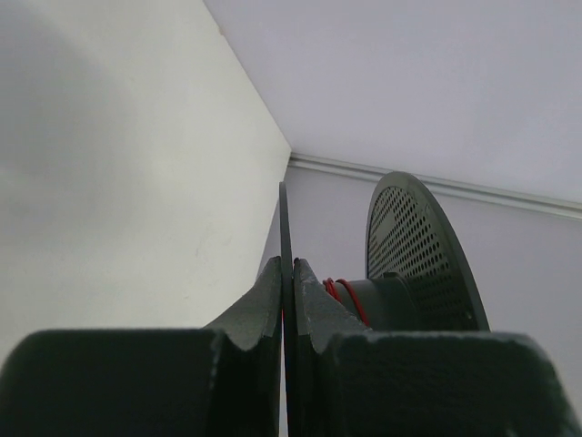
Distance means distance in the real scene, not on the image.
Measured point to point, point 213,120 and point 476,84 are 13.5 inches apart.
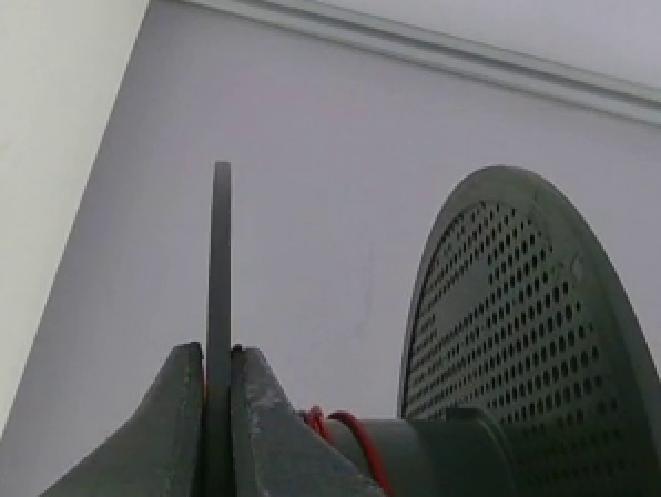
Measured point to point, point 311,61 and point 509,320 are 28.8 inches apart.
